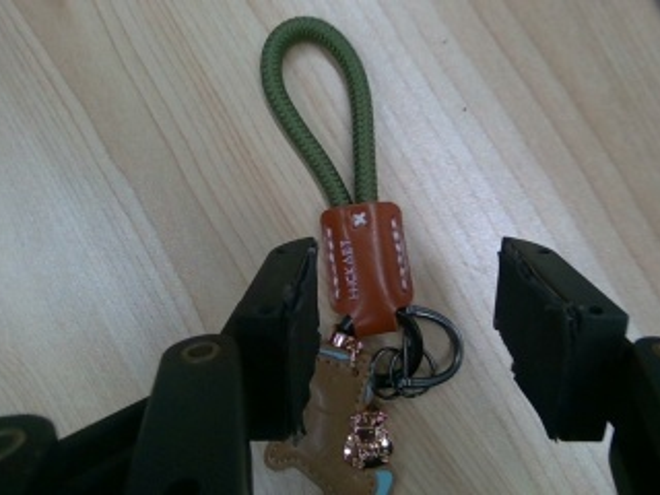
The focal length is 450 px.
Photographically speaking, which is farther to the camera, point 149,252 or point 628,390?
point 149,252

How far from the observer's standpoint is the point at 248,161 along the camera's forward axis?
15.1 cm

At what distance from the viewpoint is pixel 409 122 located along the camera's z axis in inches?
5.75

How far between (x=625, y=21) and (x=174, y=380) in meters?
0.17

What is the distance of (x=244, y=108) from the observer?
0.15 meters

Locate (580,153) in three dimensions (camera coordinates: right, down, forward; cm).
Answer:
(8.2, -3.1, 14.0)

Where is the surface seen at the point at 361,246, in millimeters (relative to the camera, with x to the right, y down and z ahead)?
(10, 0, 133)

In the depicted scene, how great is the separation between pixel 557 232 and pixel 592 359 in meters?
0.08

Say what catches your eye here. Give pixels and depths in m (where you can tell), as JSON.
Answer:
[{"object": "dark metal clasp", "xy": [419, 349], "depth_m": 0.134}, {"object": "tan leather charm", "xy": [320, 427], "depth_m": 0.137}, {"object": "small copper-coloured trinket", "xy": [368, 438], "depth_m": 0.136}, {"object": "keyring", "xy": [364, 300]}]

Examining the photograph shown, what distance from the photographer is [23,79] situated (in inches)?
6.30

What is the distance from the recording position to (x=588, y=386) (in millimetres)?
70

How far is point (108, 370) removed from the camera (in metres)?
0.15

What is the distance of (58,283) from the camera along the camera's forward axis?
15.5cm

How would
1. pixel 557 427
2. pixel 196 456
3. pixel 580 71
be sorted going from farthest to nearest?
pixel 580 71 → pixel 557 427 → pixel 196 456

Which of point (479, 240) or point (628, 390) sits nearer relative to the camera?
point (628, 390)

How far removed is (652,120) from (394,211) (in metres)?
0.09

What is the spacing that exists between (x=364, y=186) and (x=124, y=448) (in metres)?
0.10

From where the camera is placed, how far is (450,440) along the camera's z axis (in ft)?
0.46
